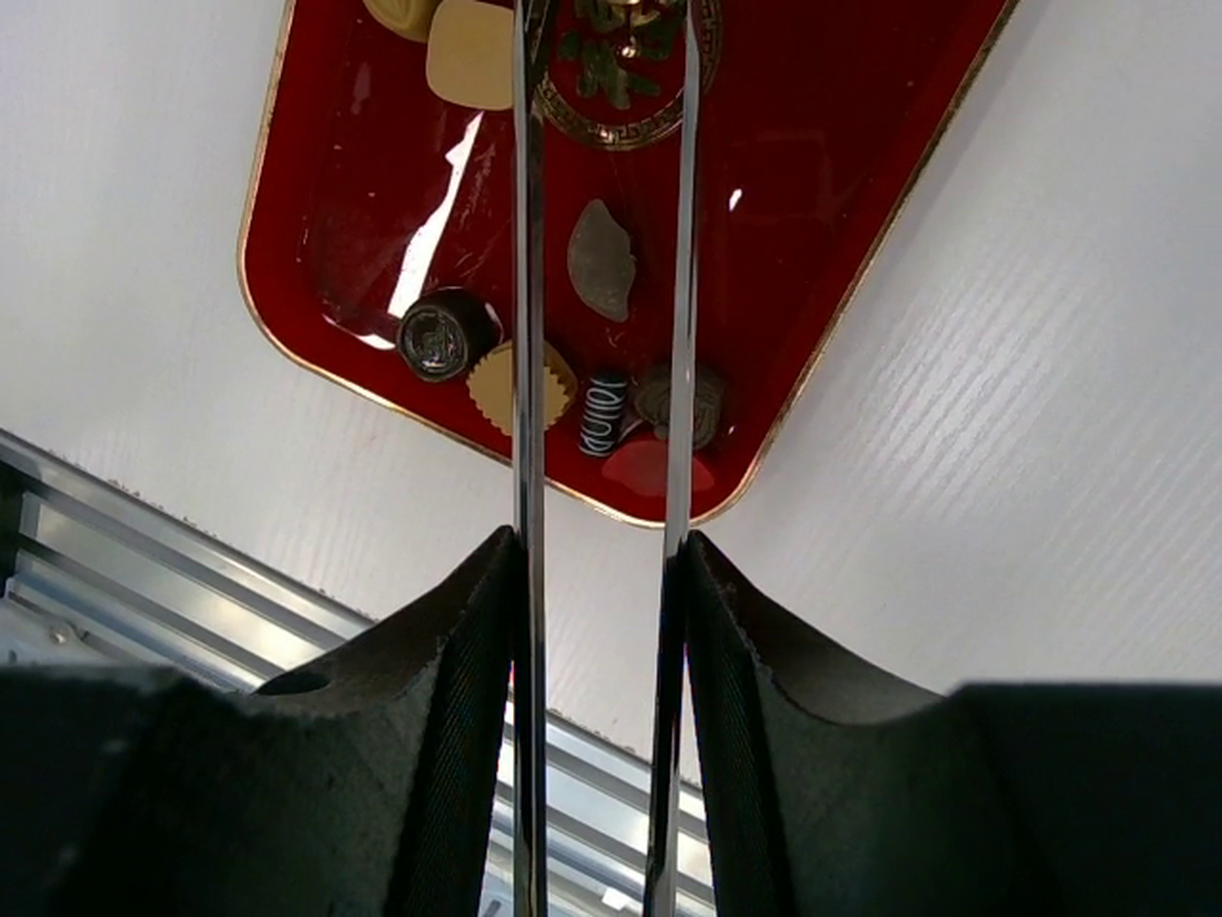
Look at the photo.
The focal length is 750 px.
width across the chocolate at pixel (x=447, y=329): 2.9 centimetres.
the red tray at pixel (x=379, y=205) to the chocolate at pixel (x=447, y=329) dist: 4.5 centimetres.
